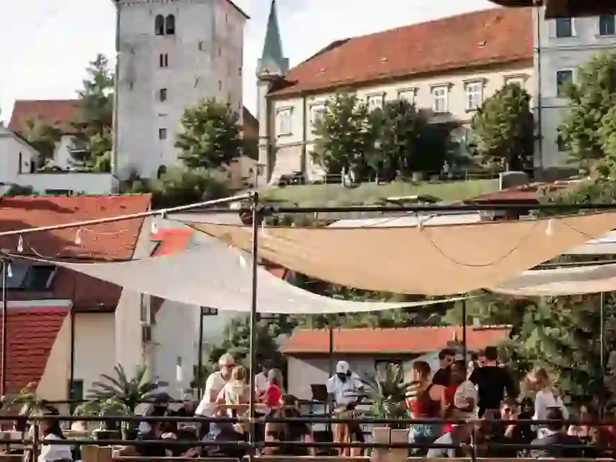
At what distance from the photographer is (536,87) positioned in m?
73.9

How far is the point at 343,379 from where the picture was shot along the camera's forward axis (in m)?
13.6

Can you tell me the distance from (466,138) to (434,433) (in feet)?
218

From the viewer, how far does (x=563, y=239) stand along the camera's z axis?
9947 millimetres

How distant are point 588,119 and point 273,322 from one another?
23631 mm

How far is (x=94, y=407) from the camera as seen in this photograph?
13755 mm

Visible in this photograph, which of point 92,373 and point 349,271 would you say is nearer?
point 349,271

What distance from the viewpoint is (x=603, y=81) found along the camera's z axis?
6479 cm

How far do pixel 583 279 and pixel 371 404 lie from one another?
10.7ft

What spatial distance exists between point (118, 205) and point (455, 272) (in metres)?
24.0

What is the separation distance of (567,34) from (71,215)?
4643cm

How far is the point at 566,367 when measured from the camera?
3297cm

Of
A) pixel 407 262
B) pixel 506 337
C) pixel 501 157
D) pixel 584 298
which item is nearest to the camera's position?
pixel 407 262

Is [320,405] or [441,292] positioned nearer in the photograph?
[441,292]

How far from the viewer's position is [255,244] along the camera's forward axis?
891 cm

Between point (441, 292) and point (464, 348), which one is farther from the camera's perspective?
point (464, 348)

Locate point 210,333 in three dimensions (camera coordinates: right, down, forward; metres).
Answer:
(-4.13, 4.33, 49.79)

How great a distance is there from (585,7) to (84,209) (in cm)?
2902

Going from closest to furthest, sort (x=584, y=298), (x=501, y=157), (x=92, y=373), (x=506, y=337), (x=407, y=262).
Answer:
1. (x=407, y=262)
2. (x=92, y=373)
3. (x=584, y=298)
4. (x=506, y=337)
5. (x=501, y=157)

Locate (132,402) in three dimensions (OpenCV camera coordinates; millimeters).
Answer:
(-2019, 1972, 13540)

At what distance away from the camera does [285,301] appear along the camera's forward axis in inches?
534

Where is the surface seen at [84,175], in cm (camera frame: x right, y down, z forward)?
(-1383, -340, 7268)

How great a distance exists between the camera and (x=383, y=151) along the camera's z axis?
73201 millimetres
